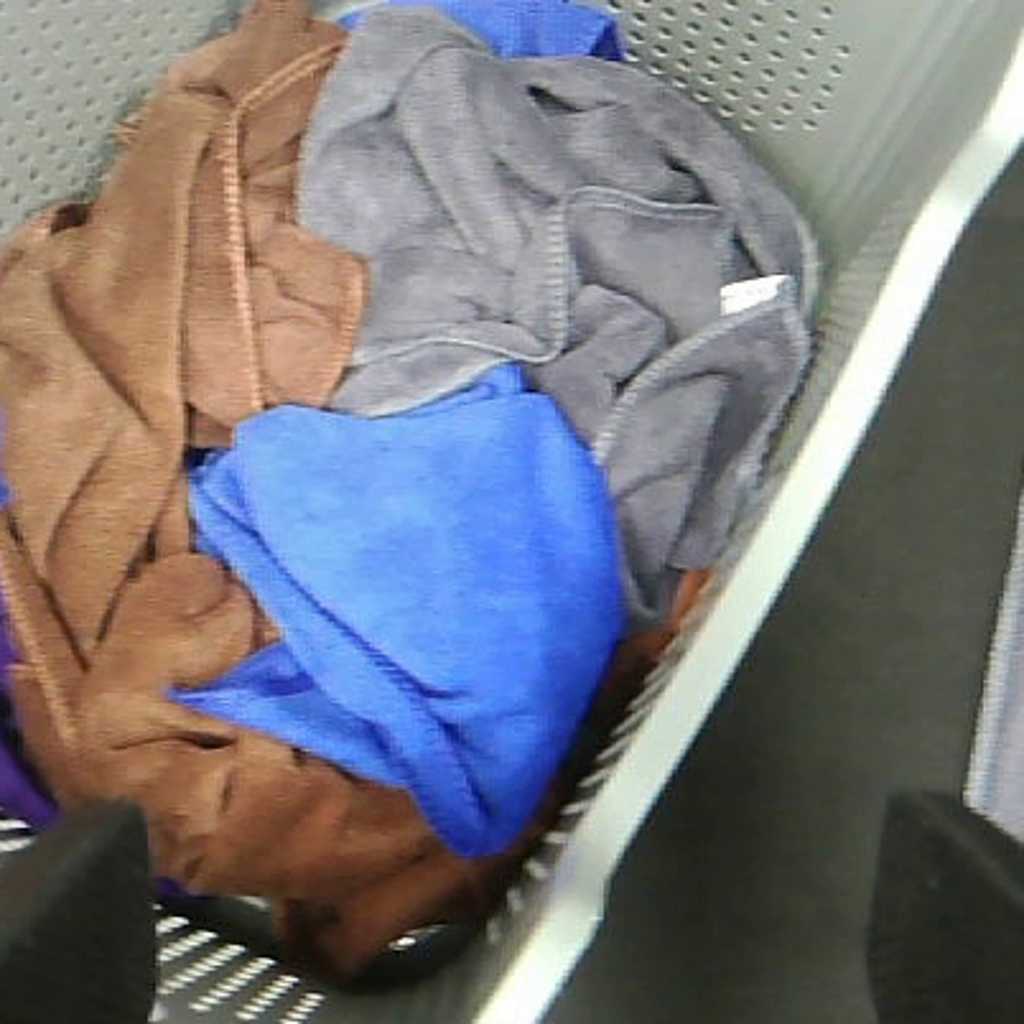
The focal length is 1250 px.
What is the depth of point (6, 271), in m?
0.414
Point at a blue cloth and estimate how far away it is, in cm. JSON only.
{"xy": [426, 548], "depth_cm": 40.6}
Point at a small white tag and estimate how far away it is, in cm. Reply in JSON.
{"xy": [745, 294], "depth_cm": 43.0}
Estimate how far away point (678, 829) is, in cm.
44.9
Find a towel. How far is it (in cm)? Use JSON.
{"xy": [551, 215], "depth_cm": 42.7}
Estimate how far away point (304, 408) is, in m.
0.427
